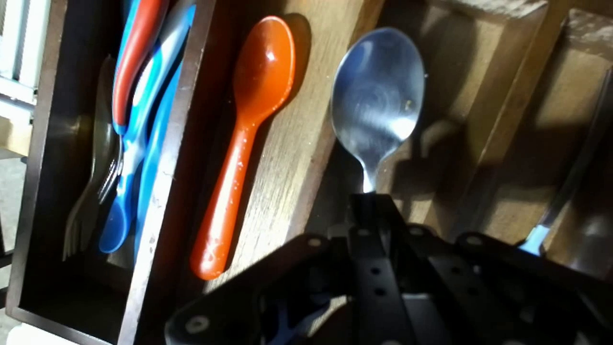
<question>How far from the camera would you say the surface at (420, 251) is (inches)? Answer in JSON.</question>
<answer>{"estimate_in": 4.5}</answer>
<question>What distance separates the surface at (168, 184) from the surface at (235, 230) (inches)? Answer in JSON.</question>
<answer>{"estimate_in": 2.2}</answer>
<question>Is it the case that the surface at (235, 230) is closer to the camera than the surface at (168, 184)? Answer in JSON.</question>
<answer>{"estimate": false}</answer>
<question>What's the depth of the surface at (545, 167) in this frame (inches)? Answer in JSON.</question>
<answer>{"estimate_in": 7.6}</answer>
<question>Which one is closer up, the surface at (310, 51) or the surface at (490, 294)? Answer in JSON.</question>
<answer>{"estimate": "surface at (490, 294)"}</answer>
<question>What's the spatial distance between the surface at (490, 294) and the surface at (545, 167) (inches)? Answer in JSON.</question>
<answer>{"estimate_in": 5.4}</answer>
<question>Estimate how far from the lens the surface at (146, 323) is. [inches] Answer in JSON.</question>
<answer>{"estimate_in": 8.0}</answer>
<question>Report the point-to-point distance between the surface at (420, 251) and the surface at (146, 323). [inches] Answer in JSON.</question>
<answer>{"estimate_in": 6.7}</answer>
